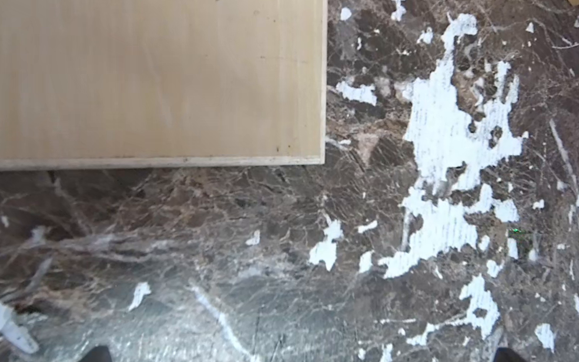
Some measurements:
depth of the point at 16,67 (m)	0.12
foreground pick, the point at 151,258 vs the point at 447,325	point at 151,258
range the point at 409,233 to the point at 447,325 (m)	0.06
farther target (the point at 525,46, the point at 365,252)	point at 525,46
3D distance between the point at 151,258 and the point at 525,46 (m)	0.24
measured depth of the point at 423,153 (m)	0.21
